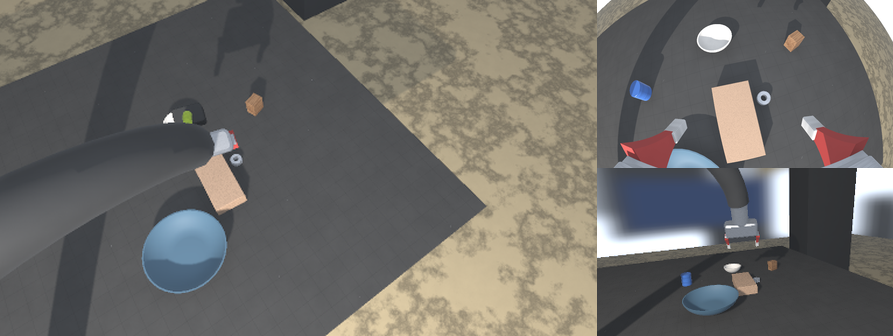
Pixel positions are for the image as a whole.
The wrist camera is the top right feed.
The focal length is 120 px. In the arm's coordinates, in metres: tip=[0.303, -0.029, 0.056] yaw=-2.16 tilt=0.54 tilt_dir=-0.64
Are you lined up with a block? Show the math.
Block: at (794, 40)
Going straight down, the gripper lands at: (741, 122)
Gap right in the image ≈ 0.122 m
Gap up in the image ≈ 0.173 m
Image right, in the arm's axes = (cos(yaw), sin(yaw)) = (cos(-2.16), sin(-2.16)) = (-0.556, -0.831)
Image up, in the arm's axes = (-sin(yaw), cos(yaw)) = (0.831, -0.556)
Move = gap right * image right + gap up * image up = 0.122 * (-0.556, -0.831) + 0.173 * (0.831, -0.556) = (0.076, -0.198) m
Target = tip + move = (0.303, -0.029) + (0.076, -0.198) = (0.379, -0.227) m
Length of the move = sqrt(0.076^2 + (-0.198)^2) = 0.212 m
Lined up (within 0.02 m)? 0.212 >= 0.02, so no
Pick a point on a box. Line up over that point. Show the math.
Box: at (738, 122)
Going straight down, the gripper lands at: (741, 122)
Gap right in the image ≈ -0.007 m
Gap up in the image ≈ 0.001 m
Image right, in the arm's axes = (cos(yaw), sin(yaw)) = (cos(-2.16), sin(-2.16)) = (-0.556, -0.831)
Image up, in the arm's axes = (-sin(yaw), cos(yaw)) = (0.831, -0.556)
Move = gap right * image right + gap up * image up = -0.007 * (-0.556, -0.831) + 0.001 * (0.831, -0.556) = (0.005, 0.005) m
Target = tip + move = (0.303, -0.029) + (0.005, 0.005) = (0.308, -0.024) m
Length of the move = sqrt(0.005^2 + 0.005^2) = 0.007 m
Lined up before moving (within 0.02 m)? 0.007 < 0.02, so yes
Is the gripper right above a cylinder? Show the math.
Cylinder: at (640, 90)
Going straight down, the gripper lands at: (741, 122)
Gap right in the image ≈ -0.231 m
Gap up in the image ≈ 0.055 m
Image right, in the arm's axes = (cos(yaw), sin(yaw)) = (cos(-2.16), sin(-2.16)) = (-0.556, -0.831)
Image up, in the arm's axes = (-sin(yaw), cos(yaw)) = (0.831, -0.556)
Move = gap right * image right + gap up * image up = -0.231 * (-0.556, -0.831) + 0.055 * (0.831, -0.556) = (0.174, 0.161) m
Target = tip + move = (0.303, -0.029) + (0.174, 0.161) = (0.477, 0.132) m
Length of the move = sqrt(0.174^2 + 0.161^2) = 0.237 m
Lined up (within 0.02 m)? 0.237 >= 0.02, so no
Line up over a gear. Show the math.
Gear: at (764, 94)
Going straight down, the gripper lands at: (741, 122)
Gap right in the image ≈ 0.048 m
Gap up in the image ≈ 0.055 m
Image right, in the arm's axes = (cos(yaw), sin(yaw)) = (cos(-2.16), sin(-2.16)) = (-0.556, -0.831)
Image up, in the arm's axes = (-sin(yaw), cos(yaw)) = (0.831, -0.556)
Move = gap right * image right + gap up * image up = 0.048 * (-0.556, -0.831) + 0.055 * (0.831, -0.556) = (0.019, -0.070) m
Target = tip + move = (0.303, -0.029) + (0.019, -0.070) = (0.322, -0.099) m
Length of the move = sqrt(0.019^2 + (-0.070)^2) = 0.073 m
Lined up before moving (within 0.02 m)? 0.073 >= 0.02, so no
